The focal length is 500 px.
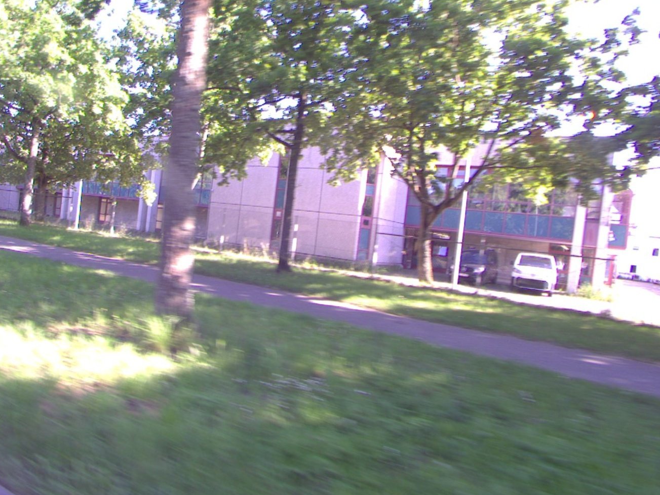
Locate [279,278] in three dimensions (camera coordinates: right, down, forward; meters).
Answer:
(-1.25, 0.74, 12.24)

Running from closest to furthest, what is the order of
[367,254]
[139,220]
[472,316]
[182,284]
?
[182,284] < [472,316] < [367,254] < [139,220]

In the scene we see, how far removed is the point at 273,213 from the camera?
99.5 ft

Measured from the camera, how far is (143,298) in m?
7.59

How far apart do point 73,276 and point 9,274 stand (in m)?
1.04

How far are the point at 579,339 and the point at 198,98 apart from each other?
7658 millimetres

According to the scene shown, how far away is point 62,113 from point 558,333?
1655 centimetres

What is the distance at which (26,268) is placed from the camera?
29.8 feet

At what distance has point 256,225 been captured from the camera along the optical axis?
101 ft

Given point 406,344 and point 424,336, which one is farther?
point 424,336

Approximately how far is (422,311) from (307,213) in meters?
19.6

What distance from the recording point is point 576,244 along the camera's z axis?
89.2 feet

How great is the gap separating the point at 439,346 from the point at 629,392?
2.11 meters

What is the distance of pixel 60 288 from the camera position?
7.69m

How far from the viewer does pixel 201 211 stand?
4211 centimetres

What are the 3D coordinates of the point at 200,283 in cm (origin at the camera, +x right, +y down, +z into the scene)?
(-278, 75, 1050)

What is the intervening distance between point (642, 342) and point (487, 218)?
20831 mm

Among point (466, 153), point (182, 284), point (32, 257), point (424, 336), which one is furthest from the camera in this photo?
point (466, 153)

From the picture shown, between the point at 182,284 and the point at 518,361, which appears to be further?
the point at 518,361

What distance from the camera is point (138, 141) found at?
24328 mm

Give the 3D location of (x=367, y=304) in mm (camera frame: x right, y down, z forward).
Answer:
(722, 1093, 10161)

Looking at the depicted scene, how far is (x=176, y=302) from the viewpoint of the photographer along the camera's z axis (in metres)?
5.03

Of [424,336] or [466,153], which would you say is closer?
[424,336]
